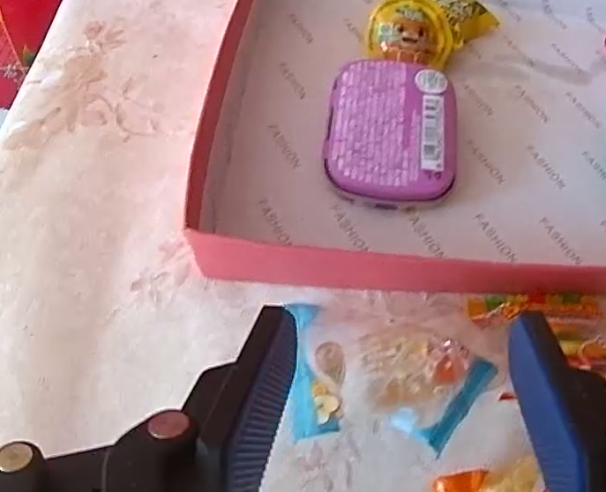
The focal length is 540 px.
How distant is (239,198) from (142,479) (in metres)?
0.14

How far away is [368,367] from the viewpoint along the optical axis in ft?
0.46

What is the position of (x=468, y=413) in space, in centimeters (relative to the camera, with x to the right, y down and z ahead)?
(5.1, 5.5, 16.1)

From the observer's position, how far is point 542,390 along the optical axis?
0.09m

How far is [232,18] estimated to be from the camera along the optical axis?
20.2cm

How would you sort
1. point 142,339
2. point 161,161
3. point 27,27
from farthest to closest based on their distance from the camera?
point 27,27
point 161,161
point 142,339

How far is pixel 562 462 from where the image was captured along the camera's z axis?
0.248ft

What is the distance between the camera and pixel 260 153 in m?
0.21

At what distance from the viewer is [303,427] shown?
0.455 ft

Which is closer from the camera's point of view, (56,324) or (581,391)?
(581,391)

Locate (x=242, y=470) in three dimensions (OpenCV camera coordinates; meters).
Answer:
(-0.011, 0.037, 0.083)

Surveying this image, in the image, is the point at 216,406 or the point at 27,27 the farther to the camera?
the point at 27,27

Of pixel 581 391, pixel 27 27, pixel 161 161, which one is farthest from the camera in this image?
pixel 27 27

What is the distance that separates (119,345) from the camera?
173 mm

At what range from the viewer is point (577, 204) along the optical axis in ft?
0.64

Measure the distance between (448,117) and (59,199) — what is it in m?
0.15

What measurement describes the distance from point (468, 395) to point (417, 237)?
2.42 inches

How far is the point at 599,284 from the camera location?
15.8cm

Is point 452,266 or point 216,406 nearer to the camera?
point 216,406

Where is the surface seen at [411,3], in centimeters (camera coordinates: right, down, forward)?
(4.4, -10.3, 21.0)

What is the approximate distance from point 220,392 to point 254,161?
0.12 m

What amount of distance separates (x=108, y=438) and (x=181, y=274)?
2.44 inches

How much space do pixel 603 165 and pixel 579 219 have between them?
3.4cm
